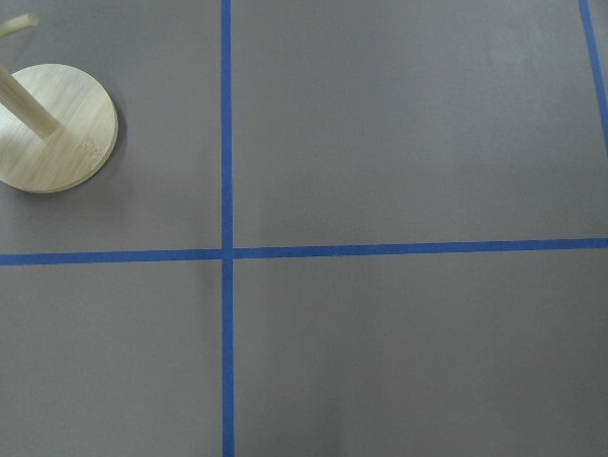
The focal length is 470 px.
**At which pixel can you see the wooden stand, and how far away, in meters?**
x=52, y=141, 0.44 metres

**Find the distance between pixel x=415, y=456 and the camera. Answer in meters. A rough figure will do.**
0.41 metres

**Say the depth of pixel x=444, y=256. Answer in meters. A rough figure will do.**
0.45 metres

